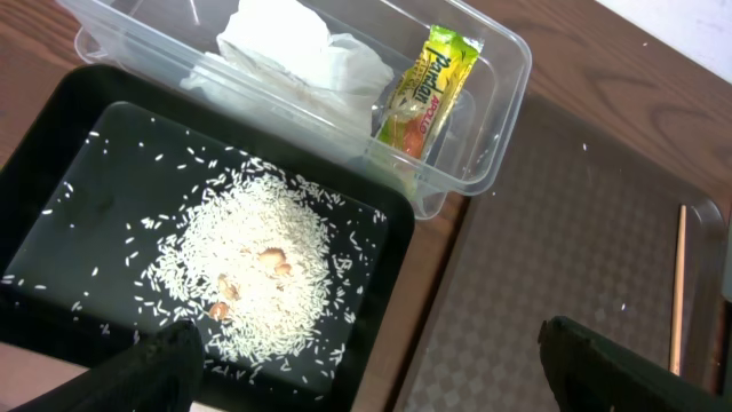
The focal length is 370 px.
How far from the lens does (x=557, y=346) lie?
89mm

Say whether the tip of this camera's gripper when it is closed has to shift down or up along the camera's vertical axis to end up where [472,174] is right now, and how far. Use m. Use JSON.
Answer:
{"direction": "up", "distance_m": 0.057}

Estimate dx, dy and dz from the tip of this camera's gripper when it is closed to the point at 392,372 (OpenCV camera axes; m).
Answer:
(0.021, 0.105, 0.216)

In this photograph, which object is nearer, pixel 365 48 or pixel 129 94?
pixel 129 94

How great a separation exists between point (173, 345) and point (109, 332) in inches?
9.43

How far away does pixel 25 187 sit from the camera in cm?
25.7

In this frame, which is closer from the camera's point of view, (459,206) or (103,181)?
(103,181)

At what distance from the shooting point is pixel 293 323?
0.973ft

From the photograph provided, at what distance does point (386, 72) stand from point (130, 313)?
286 mm

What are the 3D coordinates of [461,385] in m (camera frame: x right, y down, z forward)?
(0.081, 0.155, 0.321)

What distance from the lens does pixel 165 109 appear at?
0.963ft

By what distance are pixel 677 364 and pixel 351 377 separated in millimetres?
340

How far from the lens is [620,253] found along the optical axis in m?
0.39

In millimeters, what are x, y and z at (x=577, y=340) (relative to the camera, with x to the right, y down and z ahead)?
(46, 29, 81)

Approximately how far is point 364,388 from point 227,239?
164 millimetres

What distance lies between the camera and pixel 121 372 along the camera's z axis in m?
0.07

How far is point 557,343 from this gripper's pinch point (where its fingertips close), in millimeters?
47

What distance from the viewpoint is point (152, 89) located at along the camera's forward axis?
28.0cm

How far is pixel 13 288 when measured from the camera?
0.26 m

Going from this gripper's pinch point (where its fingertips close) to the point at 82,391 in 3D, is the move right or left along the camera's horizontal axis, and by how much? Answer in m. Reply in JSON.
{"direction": "left", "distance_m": 0.045}

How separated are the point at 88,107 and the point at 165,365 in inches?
11.25

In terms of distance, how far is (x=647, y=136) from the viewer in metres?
0.42

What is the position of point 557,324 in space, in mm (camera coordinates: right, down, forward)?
(46, 29, 90)

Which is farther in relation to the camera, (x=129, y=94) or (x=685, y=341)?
(x=685, y=341)

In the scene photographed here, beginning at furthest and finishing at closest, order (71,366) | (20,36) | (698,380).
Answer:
1. (698,380)
2. (20,36)
3. (71,366)

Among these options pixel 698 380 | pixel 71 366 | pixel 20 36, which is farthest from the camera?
pixel 698 380

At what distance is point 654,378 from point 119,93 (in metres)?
0.35
